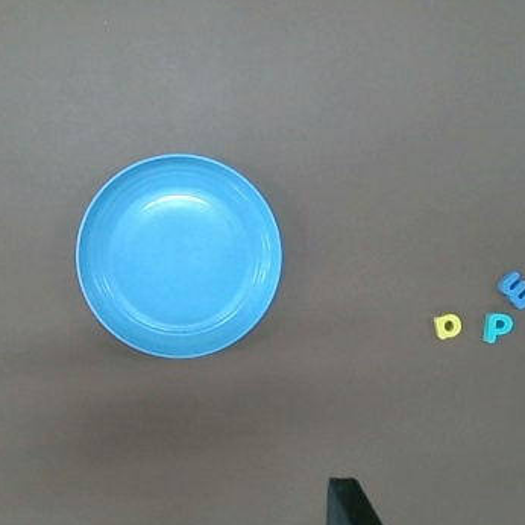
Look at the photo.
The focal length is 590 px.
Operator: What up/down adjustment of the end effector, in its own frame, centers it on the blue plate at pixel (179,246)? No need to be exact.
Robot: up by 5 centimeters
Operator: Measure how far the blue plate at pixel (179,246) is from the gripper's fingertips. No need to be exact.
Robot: 42 centimeters
